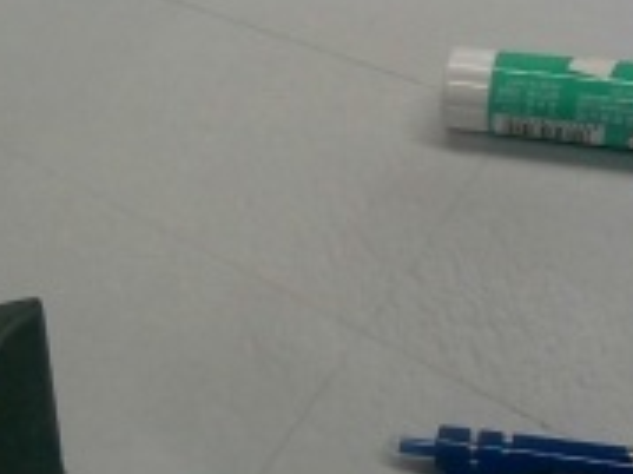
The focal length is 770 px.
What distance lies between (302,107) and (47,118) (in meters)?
0.10

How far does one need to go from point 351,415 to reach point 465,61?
11.3cm

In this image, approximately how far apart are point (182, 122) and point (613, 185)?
0.487 ft

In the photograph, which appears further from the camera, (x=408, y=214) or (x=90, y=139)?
(x=90, y=139)

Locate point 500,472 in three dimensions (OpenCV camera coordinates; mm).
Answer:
(44, 56, 178)

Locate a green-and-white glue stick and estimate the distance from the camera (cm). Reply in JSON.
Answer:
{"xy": [617, 104], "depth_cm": 22.1}

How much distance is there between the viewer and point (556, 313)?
208 mm

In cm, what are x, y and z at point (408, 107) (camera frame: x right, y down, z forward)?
(3.2, -4.4, 26.4)

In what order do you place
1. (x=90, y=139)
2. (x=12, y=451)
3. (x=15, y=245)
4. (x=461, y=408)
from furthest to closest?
(x=90, y=139) → (x=15, y=245) → (x=461, y=408) → (x=12, y=451)

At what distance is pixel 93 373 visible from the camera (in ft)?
0.73

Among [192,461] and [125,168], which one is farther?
[125,168]

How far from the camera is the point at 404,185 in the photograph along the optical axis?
24.4 cm

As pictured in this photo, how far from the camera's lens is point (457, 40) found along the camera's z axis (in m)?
0.28

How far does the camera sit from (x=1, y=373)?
8.2 centimetres

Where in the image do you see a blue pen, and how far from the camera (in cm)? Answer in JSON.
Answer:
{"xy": [549, 468], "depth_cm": 17.5}

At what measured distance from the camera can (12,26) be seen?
1.089 ft

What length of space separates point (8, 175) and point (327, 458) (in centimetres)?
15.9

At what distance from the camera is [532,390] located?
0.20m

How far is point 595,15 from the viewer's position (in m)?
0.28
